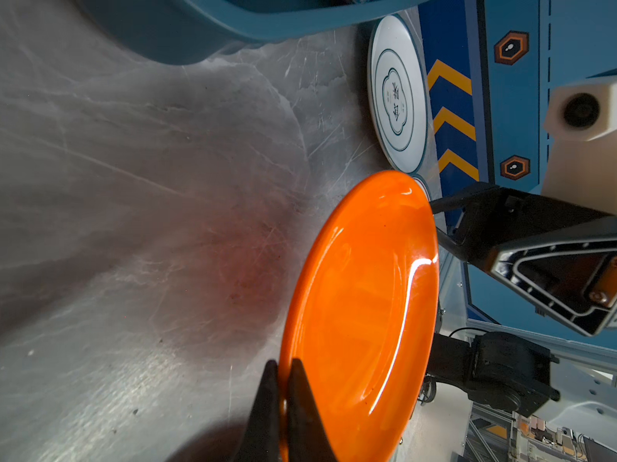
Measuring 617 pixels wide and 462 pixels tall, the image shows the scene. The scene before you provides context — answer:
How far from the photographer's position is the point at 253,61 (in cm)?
17.6

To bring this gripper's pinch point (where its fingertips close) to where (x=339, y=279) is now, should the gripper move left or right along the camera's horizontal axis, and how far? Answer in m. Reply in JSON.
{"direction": "right", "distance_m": 0.024}

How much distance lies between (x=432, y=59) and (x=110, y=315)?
2.051ft

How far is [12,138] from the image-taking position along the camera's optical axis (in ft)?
0.29

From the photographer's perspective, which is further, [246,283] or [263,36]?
[246,283]

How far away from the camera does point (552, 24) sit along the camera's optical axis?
0.43 m

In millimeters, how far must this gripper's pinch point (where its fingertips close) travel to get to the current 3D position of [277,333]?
110

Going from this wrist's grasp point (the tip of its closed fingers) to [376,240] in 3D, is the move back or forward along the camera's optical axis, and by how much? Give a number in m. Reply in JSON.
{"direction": "forward", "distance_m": 0.045}

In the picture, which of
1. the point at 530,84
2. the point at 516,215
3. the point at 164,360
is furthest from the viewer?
the point at 530,84

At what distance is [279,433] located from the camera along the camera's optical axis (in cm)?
6.3

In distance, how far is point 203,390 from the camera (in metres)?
0.15

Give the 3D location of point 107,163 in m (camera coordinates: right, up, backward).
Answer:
(-0.094, 0.029, -0.112)

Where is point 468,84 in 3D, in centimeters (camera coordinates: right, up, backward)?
(29.6, 25.6, -51.1)

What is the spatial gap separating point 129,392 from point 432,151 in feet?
1.74

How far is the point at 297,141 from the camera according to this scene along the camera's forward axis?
0.21 metres

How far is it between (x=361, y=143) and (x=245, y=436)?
28.4 centimetres

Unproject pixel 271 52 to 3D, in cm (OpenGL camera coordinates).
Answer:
(-2.8, 12.5, -18.9)

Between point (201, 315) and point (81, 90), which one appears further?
point (201, 315)

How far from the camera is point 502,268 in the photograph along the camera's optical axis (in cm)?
16.1

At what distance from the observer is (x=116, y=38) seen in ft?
0.37

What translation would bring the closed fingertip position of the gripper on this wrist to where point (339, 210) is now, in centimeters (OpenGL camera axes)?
(2.1, 5.7, -0.4)

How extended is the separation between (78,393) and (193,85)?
0.15 metres

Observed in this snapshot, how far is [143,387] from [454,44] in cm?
63.8

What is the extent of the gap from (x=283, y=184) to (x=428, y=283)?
4.74 inches

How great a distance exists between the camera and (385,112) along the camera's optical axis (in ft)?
1.07

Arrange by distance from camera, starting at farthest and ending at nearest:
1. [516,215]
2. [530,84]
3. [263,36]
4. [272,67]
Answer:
[530,84] > [516,215] > [272,67] > [263,36]

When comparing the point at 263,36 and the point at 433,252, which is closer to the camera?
the point at 263,36
